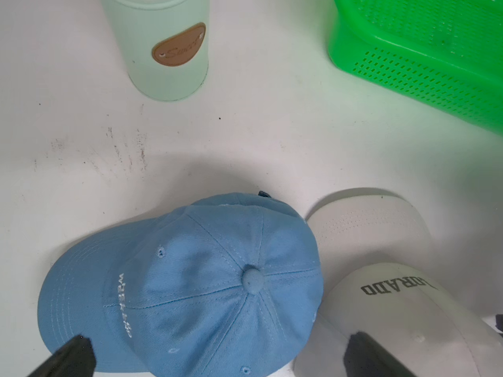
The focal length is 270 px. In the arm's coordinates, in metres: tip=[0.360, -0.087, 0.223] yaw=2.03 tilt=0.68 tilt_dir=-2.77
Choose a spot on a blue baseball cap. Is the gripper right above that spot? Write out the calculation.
Blue baseball cap: at (190, 292)
Where the gripper would land: (211, 300)
Gap right in the image ≈ -0.015 m
Gap up in the image ≈ 0.005 m
Image right, in the arm's axes = (cos(yaw), sin(yaw)) = (cos(2.03), sin(2.03)) = (-0.443, 0.896)
Image up, in the arm's axes = (-sin(yaw), cos(yaw)) = (-0.896, -0.443)
Move = gap right * image right + gap up * image up = -0.015 * (-0.443, 0.896) + 0.005 * (-0.896, -0.443) = (0.002, -0.016) m
Goal = tip + move = (0.360, -0.087) + (0.002, -0.016) = (0.362, -0.103) m
Distance to move = sqrt(0.002^2 + (-0.016)^2) = 0.016 m
Lined up (within 0.02 m)? 0.016 < 0.02, so yes
